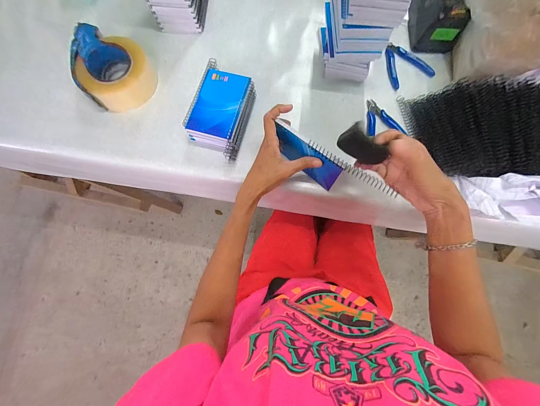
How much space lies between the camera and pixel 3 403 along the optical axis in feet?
2.982

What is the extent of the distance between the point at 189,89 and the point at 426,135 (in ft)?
1.490

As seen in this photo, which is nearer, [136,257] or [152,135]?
[152,135]

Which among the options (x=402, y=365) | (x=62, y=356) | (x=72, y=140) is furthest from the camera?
(x=62, y=356)

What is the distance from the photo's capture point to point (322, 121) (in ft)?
1.489

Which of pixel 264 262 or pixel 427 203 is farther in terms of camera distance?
pixel 264 262

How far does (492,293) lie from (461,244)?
109.9 cm

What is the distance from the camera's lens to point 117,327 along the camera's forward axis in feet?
3.343

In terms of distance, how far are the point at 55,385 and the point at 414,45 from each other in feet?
5.326

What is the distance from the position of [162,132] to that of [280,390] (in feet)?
1.417

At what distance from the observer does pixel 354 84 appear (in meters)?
0.473

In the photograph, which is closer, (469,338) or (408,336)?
(408,336)

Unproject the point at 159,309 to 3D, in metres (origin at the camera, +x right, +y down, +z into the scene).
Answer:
(-0.507, 0.488, 1.084)

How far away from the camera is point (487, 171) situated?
1.263 ft

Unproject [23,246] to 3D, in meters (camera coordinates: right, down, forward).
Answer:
(-1.093, 0.193, 1.049)

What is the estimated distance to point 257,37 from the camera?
19.97 inches

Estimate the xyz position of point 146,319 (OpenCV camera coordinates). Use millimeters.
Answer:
(-549, 518, 1052)

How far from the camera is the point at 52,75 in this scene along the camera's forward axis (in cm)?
47.5

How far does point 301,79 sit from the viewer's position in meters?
0.483

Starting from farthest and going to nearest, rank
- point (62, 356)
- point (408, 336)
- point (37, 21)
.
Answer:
point (62, 356), point (37, 21), point (408, 336)

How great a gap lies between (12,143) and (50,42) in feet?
0.761

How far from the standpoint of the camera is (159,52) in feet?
1.596

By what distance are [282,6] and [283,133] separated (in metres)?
0.342
